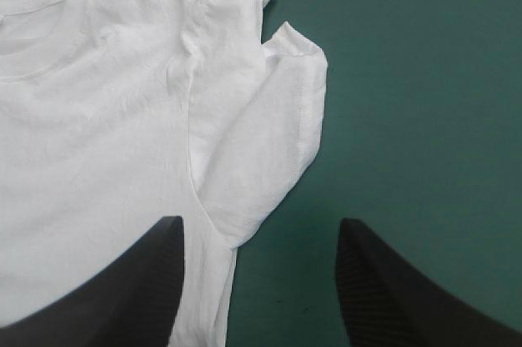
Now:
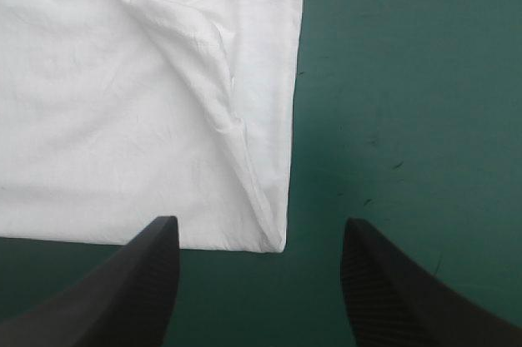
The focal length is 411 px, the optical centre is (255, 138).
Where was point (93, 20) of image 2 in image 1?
[68, 117]
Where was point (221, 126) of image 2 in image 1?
hidden
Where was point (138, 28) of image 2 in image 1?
[108, 128]
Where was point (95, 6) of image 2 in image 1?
[71, 105]
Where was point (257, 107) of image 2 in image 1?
[208, 208]
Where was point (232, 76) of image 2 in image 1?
[188, 178]
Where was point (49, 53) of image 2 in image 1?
[23, 144]
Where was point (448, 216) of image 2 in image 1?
hidden
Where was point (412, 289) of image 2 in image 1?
on the gripper
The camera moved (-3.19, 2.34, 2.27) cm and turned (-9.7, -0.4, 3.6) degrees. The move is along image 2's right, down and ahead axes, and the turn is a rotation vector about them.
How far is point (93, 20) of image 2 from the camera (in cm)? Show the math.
Match in image 1: (68, 117)
Lens distortion: small
Corrected for the turn = (68, 117) rotated by (9.7, 0.4, -3.6) degrees = (64, 58)
Parallax in y = 58 - 20 = 38 px
Pixels from centre = 58 - 138 = -80 px
Depth = (focal length * move down - pixels from centre * move ahead) / parallax = (411 * 2.34 - (-80) * 2.27) / 38 = (961.74 - (-181.6)) / 38 = 1143.34 / 38 = 30.1 cm
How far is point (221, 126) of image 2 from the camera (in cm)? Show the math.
Match in image 1: hidden, so can't triangulate
Estimated depth ≈ 28.5 cm
